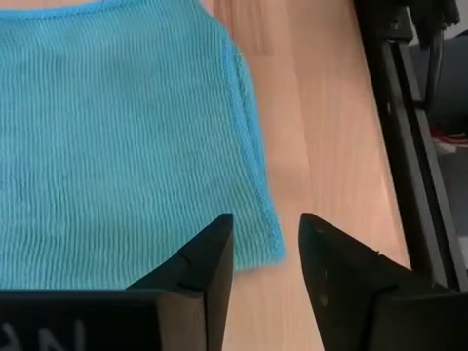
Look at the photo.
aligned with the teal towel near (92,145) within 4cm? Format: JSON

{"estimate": false}

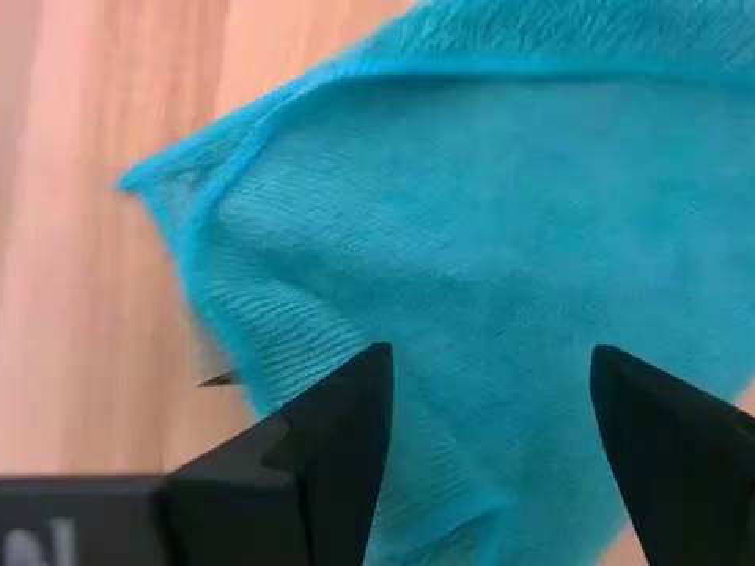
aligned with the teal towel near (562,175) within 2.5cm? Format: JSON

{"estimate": false}

